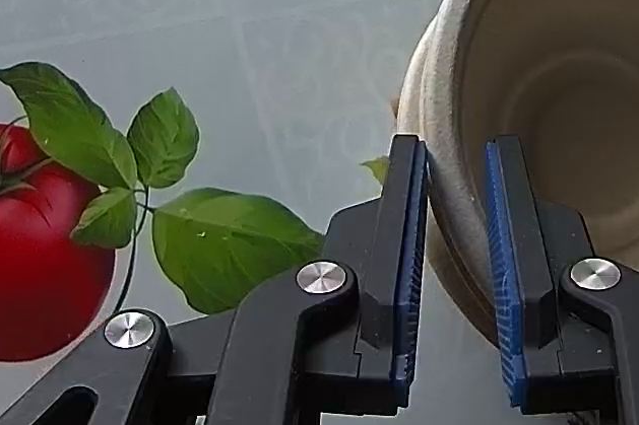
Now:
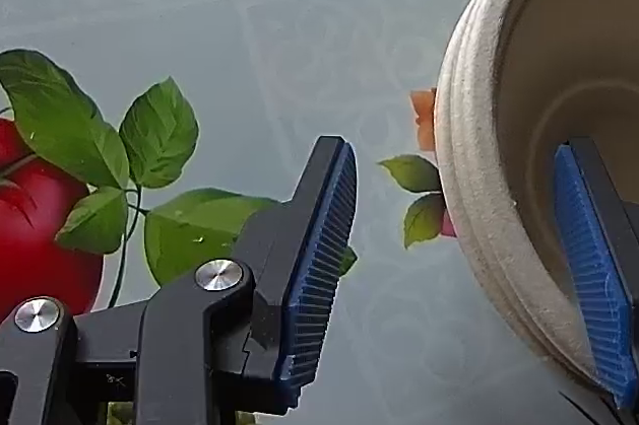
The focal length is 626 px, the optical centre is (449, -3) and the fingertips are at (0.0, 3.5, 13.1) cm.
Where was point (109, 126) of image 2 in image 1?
[117, 132]
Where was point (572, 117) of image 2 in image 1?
[542, 92]
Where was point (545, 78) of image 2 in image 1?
[515, 57]
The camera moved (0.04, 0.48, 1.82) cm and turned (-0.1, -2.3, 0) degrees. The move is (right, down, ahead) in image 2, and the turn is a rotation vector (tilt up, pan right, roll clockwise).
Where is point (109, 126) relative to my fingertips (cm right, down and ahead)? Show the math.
Same point in image 1: (117, 132)
Lens distortion: large, but it mostly cancels out here
Corrected for the turn = (117, 132) rotated by (0.1, 2.3, 0) degrees = (149, 128)
Disparity in x = 149 - 109 = 40 px
Pixels from centre = 149 - 449 = -300 px
Depth = (focal length * move right - pixels from centre * move ahead) / disparity = (626 * 0.04 - (-300) * 1.82) / 40 = (25.04 - (-546)) / 40 = 571.04 / 40 = 14.3 cm
Right of the camera ≈ -8.8 cm
Down from the camera ≈ 3.4 cm
From the fingertips = (right, down, depth) - fingertips = (-8.8, 3.4, 14.3) - (0.0, 3.5, 13.1) = (-8.8, -0.1, 1.2) cm
Would the fingertips close on that exact spot? no
